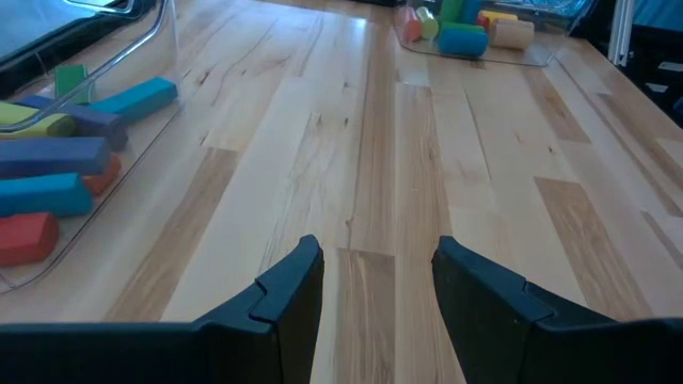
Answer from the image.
[request] What is the separation between the fingertips and the block at (29,230)? In cm, please. A rough figure will do. Return JSON.
[reply] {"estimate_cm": 21}
